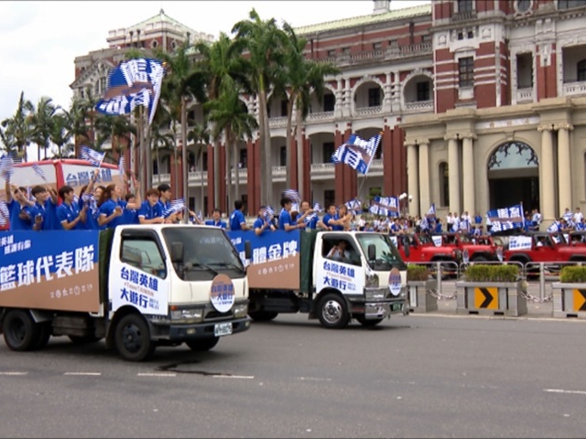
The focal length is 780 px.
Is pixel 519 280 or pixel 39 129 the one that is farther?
pixel 39 129

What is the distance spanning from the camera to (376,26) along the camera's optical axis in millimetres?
67763

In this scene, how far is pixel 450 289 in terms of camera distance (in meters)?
23.4

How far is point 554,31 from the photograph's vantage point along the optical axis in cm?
5162

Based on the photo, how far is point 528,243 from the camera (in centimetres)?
2945

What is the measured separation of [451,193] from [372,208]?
12298 millimetres

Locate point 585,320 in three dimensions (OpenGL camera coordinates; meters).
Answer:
(6.39, -2.21, -16.83)

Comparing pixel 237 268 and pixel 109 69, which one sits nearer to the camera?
pixel 237 268

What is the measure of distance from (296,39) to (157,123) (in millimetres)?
16259

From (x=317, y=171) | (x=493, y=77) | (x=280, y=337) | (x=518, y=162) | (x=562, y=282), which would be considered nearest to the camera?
(x=280, y=337)

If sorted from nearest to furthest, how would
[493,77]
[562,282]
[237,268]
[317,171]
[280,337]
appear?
[237,268], [280,337], [562,282], [493,77], [317,171]

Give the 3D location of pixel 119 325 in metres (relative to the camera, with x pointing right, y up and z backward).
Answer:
(-2.55, -1.56, -11.47)

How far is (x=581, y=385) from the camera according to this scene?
9412 mm

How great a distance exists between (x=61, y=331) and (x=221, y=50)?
34.3 meters

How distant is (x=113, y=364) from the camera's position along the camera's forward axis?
36.9ft

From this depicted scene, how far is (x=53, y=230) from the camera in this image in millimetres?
12134

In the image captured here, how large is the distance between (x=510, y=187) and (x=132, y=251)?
4282 cm

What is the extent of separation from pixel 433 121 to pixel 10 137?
1491 inches

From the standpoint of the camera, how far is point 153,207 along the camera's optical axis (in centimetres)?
1306

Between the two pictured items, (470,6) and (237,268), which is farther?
(470,6)

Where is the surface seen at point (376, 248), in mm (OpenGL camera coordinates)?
(1665, -573, -15389)

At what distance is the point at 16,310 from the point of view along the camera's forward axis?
12725mm

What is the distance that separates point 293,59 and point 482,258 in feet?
60.6
